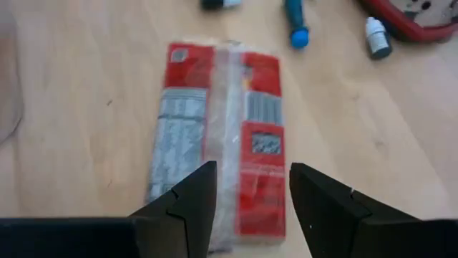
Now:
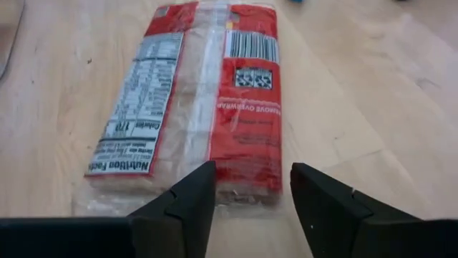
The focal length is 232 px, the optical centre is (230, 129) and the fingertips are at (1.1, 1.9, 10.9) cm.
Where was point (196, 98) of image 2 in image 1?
[223, 162]
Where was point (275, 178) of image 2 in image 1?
[281, 230]
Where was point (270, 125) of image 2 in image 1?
[279, 188]
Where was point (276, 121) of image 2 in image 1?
[282, 184]
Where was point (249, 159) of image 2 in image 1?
[263, 216]
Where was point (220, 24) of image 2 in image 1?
[237, 80]
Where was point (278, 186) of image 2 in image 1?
[283, 234]
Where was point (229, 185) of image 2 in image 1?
[250, 237]
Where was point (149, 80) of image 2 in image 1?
[181, 142]
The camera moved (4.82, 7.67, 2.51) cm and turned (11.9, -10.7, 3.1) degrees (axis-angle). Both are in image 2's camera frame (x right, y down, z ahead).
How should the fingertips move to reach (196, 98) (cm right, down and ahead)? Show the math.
In image 1: (223, 162)
Lens distortion: small
Without the rotation = (223, 162) rotated by (-11.9, 10.7, -3.1) degrees = (271, 213)
Parallax in y = 213 − 98 = 115 px
Pixels from centre = 213 − 129 = 84 px
Depth = (focal length × move down − pixels from centre × move ahead) / parallax = (232 × 7.67 − 84 × 2.51) / 115 = (1779.44 − 210.84) / 115 = 1568.6 / 115 = 13.6 cm
Right of the camera = (x − centre x) × depth / focal length = (196 − 230) × 13.6 / 232 = -2.0 cm
Down from the camera = (y − centre y) × depth / focal length = (98 − 129) × 13.6 / 232 = -1.8 cm
From the fingertips = (right, down, depth) − fingertips = (-2.0, -1.8, 13.6) − (1.1, 1.9, 10.9) = (-3.1, -3.7, 2.7) cm
Between the fingers? no
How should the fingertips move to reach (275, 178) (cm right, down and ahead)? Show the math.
In image 1: (281, 230)
Lens distortion: small
Without the rotation = (281, 230) rotated by (-11.9, 10.7, -3.1) degrees = (347, 299)
Parallax in y = 299 − 178 = 121 px
Pixels from centre = 299 − 129 = 170 px
Depth = (focal length × move down − pixels from centre × move ahead) / parallax = (232 × 7.67 − 170 × 2.51) / 121 = (1779.44 − 426.7) / 121 = 1352.74 / 121 = 11.2 cm
Right of the camera = (x − centre x) × depth / focal length = (275 − 230) × 11.2 / 232 = 2.2 cm
Down from the camera = (y − centre y) × depth / focal length = (178 − 129) × 11.2 / 232 = 2.4 cm
From the fingertips = (right, down, depth) − fingertips = (2.2, 2.4, 11.2) − (1.1, 1.9, 10.9) = (1.1, 0.5, 0.3) cm
Between the fingers? yes
